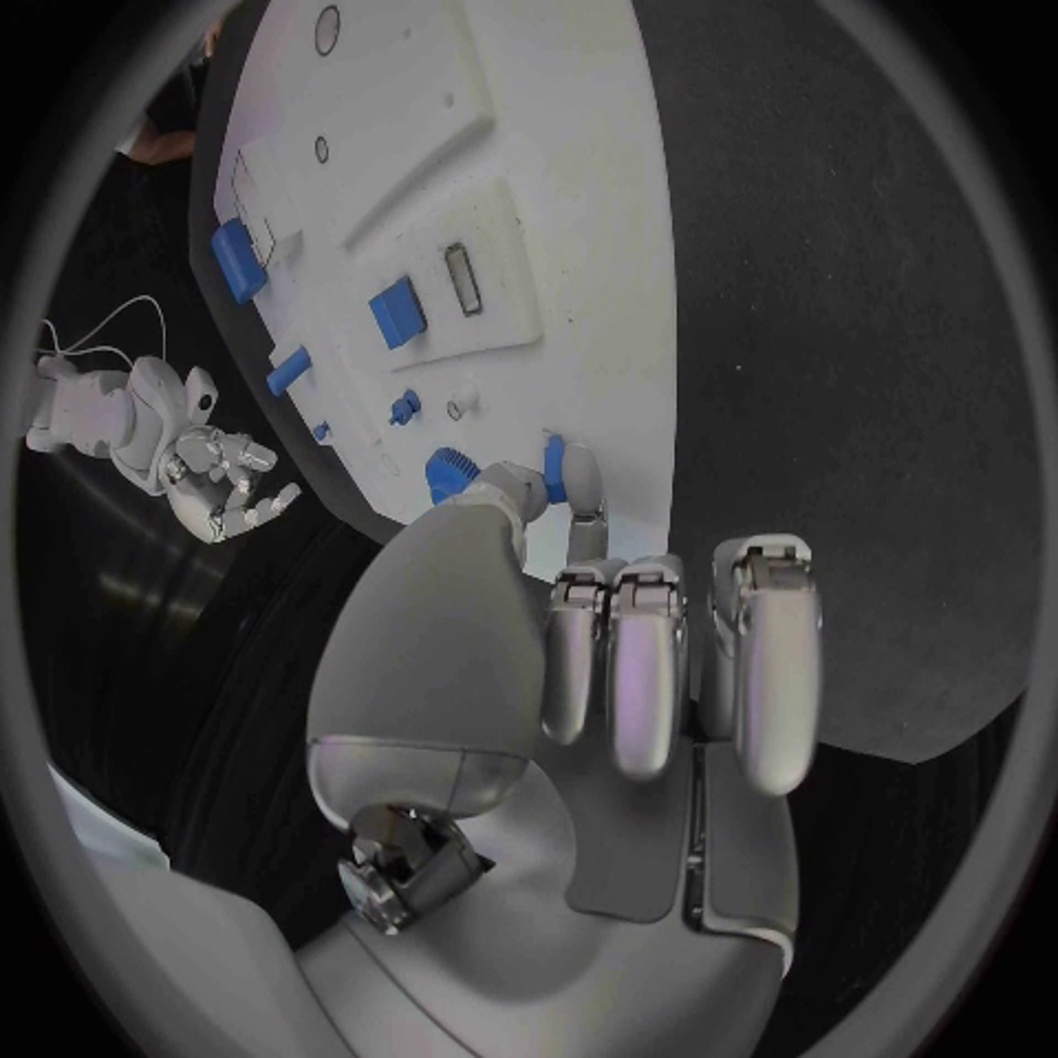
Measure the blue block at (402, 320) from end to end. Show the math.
Real size ≈ 2.2 cm
Opposite edges: (388, 289), (412, 341)
Size in the image = √((412 - 388)² + (341 - 289)²) = 57 px
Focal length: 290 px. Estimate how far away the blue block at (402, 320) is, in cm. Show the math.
Distance from the camera = focal length × real size / size in the image = 290 × 2.2 / 57 = 11.2 cm
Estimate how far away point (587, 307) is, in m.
0.094
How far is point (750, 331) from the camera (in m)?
0.073
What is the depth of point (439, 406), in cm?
16.7
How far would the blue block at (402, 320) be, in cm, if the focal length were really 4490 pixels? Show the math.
Distance from the camera = focal length × real size / size in the image = 4490 × 2.2 / 57 = 173.3 cm
